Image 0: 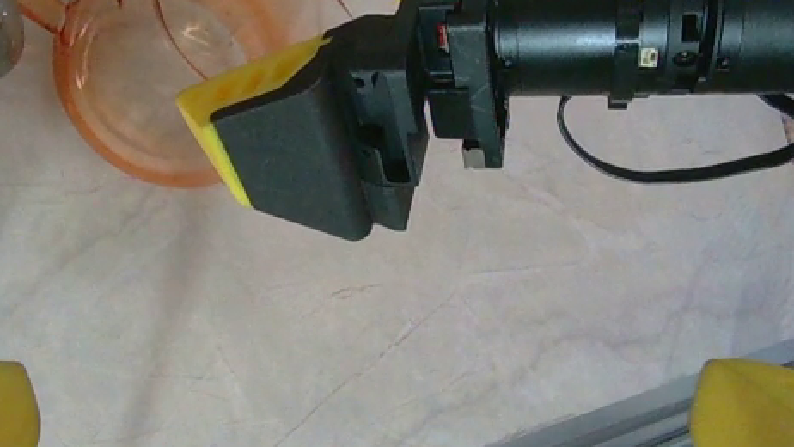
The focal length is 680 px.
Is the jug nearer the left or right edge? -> Left.
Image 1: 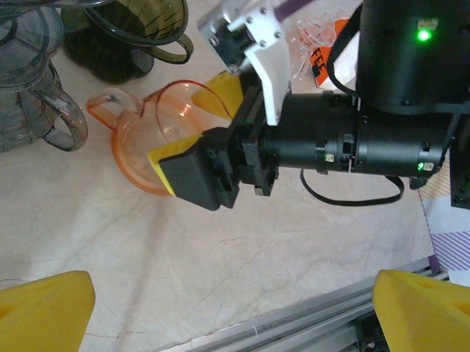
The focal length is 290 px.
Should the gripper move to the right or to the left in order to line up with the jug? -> Left.
